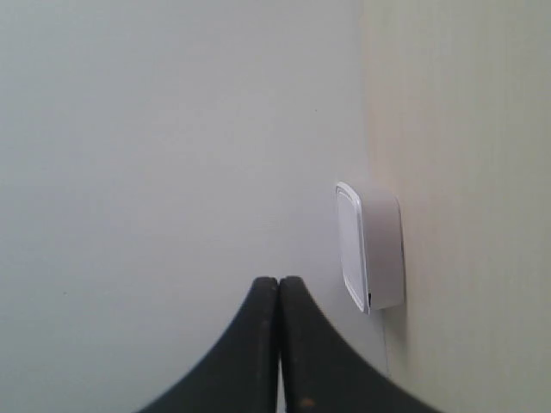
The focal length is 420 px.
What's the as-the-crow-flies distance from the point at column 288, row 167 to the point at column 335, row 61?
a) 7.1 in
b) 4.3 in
a)
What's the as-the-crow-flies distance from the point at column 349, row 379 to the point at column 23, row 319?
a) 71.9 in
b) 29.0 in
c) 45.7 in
b)
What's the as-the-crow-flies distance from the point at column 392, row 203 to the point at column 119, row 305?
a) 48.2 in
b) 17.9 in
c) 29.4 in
b)
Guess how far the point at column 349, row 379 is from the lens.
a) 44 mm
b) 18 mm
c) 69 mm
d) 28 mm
c)
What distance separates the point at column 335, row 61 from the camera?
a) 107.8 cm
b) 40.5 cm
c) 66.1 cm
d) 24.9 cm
c)
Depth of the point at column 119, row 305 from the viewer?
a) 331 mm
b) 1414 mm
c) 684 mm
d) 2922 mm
c)
